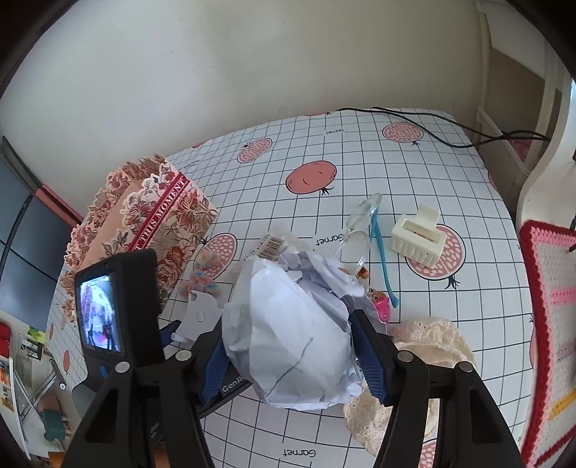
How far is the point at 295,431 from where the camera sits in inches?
5.96

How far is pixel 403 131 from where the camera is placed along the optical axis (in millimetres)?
284

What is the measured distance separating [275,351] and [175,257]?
0.774ft

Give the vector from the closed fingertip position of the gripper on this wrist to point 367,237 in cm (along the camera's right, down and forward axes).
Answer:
(7.7, -5.4, 9.3)

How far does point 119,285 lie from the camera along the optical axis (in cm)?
8.8

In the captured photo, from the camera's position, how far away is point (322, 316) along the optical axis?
9.3 cm

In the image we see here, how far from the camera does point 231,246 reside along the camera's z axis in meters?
0.272

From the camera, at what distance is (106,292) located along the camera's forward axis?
0.089 metres

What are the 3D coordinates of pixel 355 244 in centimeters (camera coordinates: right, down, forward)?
(6.6, -1.0, 22.2)

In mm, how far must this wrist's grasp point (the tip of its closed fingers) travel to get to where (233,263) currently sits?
150

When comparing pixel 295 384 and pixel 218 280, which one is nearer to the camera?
pixel 295 384

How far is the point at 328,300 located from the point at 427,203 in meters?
0.199

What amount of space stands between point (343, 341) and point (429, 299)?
0.427 ft

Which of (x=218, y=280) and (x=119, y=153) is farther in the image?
(x=119, y=153)

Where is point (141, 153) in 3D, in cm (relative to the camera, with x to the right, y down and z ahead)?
(-51.3, -34.2, 56.8)

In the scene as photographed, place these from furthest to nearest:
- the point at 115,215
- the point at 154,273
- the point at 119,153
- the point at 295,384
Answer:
1. the point at 119,153
2. the point at 115,215
3. the point at 154,273
4. the point at 295,384

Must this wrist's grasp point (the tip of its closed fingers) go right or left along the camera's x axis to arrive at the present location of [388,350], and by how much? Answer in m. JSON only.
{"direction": "right", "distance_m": 0.037}

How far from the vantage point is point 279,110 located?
42.0 centimetres

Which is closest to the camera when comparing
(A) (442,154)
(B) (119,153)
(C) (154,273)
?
(C) (154,273)

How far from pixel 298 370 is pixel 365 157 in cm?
28.7

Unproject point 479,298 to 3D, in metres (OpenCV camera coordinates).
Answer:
(0.180, 0.043, 0.153)

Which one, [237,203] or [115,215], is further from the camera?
[237,203]

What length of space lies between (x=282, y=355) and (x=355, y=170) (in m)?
0.259

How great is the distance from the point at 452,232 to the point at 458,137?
0.203 m

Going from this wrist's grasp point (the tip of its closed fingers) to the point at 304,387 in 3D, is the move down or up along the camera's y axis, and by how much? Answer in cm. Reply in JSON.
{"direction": "down", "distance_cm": 2.0}

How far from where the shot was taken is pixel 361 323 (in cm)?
9.3

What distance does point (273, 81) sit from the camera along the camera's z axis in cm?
35.7
